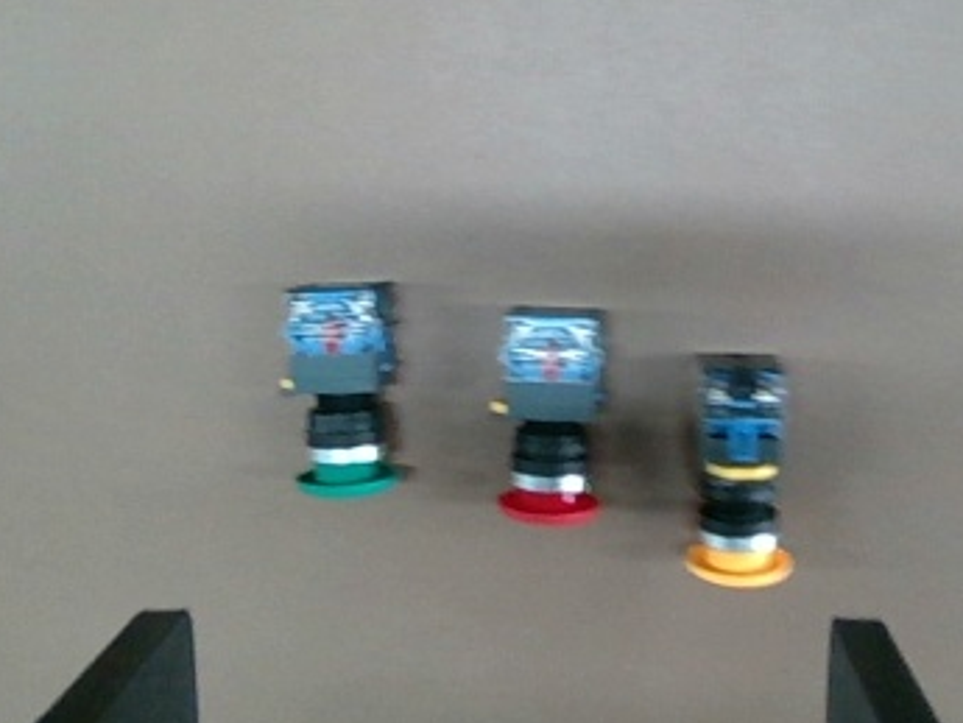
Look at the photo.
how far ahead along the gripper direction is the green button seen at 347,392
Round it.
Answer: Approx. 23 cm.
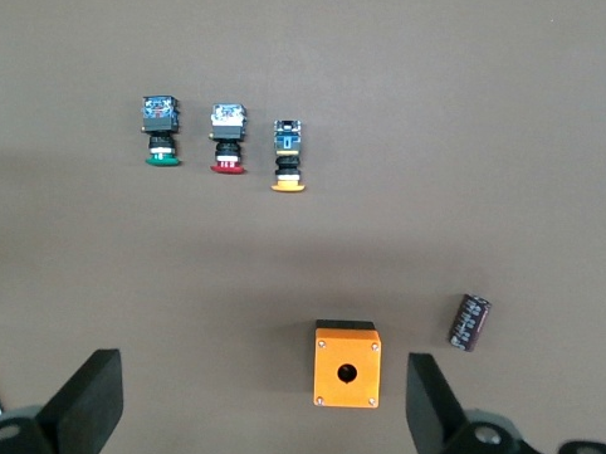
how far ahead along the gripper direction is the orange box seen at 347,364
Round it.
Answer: Approx. 35 cm.
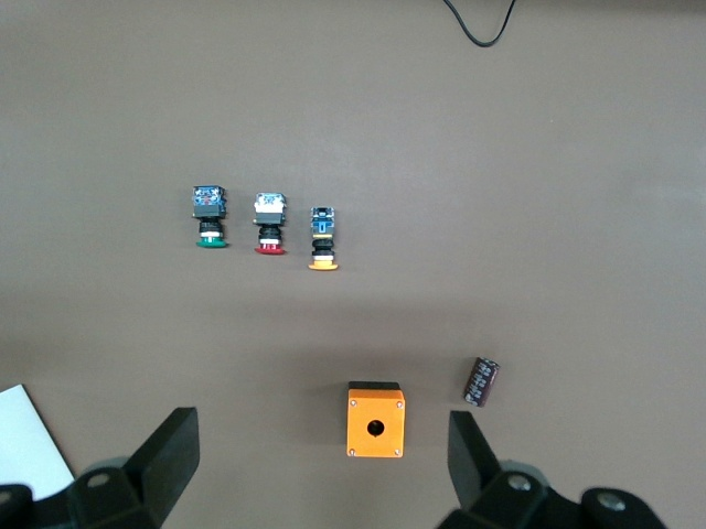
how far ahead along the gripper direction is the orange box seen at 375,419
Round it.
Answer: Approx. 36 cm.
